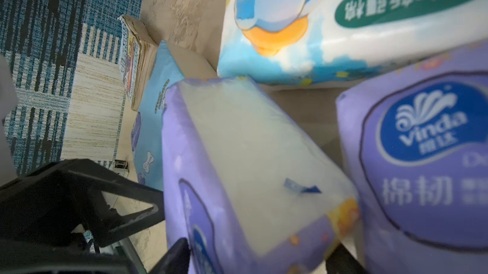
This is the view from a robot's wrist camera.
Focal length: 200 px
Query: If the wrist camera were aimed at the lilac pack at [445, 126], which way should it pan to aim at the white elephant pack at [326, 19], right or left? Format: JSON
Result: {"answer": "left"}
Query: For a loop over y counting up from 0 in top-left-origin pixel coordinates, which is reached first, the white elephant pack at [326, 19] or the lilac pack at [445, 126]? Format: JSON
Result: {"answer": "the white elephant pack"}
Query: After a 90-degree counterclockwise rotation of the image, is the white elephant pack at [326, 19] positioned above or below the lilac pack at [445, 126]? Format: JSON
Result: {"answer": "below"}
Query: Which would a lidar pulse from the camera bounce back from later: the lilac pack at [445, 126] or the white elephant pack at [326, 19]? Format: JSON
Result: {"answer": "the white elephant pack"}
